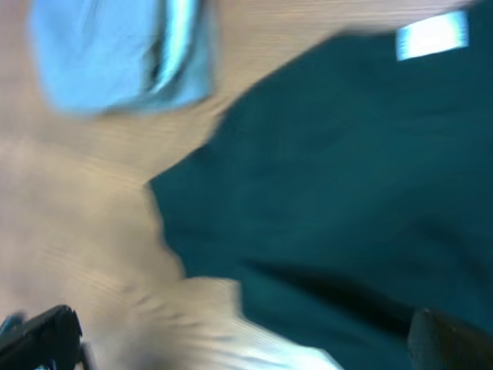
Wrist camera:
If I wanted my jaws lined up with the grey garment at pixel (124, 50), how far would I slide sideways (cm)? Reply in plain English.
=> The arm's lateral step to align the jaws with the grey garment at pixel (124, 50) is 14.5 cm to the left.
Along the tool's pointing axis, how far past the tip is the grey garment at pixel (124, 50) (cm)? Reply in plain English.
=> The approach depth from the fingertips to the grey garment at pixel (124, 50) is about 38.0 cm.
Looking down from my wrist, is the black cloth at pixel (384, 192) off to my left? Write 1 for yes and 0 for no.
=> 0
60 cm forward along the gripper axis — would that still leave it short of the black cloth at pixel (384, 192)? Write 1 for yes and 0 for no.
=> 0
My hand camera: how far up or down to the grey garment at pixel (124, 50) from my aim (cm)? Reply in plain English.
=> From the hand camera's perspective, the grey garment at pixel (124, 50) is offset from the gripper centerline by 5.3 cm up.
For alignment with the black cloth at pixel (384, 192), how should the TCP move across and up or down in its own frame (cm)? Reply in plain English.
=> In the end effector's frame, pointing the fingers straight at the black cloth at pixel (384, 192) calls for a shift of 13.7 cm to the right and 7.1 cm down.
